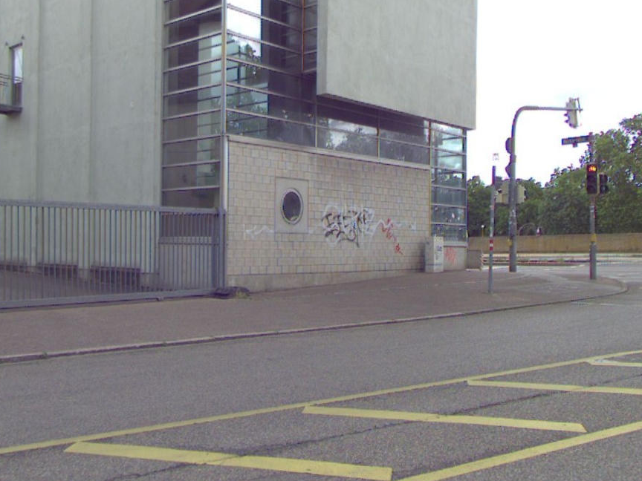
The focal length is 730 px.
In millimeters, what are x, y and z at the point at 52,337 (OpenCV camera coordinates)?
(-3768, 1309, 9907)

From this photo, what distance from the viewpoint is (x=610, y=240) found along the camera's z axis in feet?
164

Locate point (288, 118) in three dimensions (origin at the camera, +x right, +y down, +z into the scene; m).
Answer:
(-0.87, -3.10, 19.26)

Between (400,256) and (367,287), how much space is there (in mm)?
6266

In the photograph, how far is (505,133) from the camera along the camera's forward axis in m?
27.5

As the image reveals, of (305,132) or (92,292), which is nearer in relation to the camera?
(92,292)

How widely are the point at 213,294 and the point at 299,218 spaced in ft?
14.6

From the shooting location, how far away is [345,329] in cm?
1131

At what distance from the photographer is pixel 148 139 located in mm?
18639

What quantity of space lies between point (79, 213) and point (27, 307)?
27.7 ft

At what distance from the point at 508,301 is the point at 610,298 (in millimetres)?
1989

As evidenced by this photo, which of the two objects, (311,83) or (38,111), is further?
(38,111)

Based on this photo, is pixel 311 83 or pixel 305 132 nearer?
pixel 311 83

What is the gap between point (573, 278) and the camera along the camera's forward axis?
20305 mm

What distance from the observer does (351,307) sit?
46.9 feet

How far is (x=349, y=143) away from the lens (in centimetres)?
2149

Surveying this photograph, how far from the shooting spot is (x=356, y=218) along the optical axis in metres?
21.8

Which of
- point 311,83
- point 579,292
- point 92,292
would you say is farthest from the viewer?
point 311,83

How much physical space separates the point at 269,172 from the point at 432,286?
4851mm

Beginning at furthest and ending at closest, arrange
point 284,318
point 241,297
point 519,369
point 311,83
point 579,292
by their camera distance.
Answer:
point 311,83, point 579,292, point 241,297, point 284,318, point 519,369

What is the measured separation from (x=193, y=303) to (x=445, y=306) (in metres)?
4.92

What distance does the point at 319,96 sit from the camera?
20556 millimetres

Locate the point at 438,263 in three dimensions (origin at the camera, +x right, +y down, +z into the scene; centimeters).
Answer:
(376, 71, 2456)
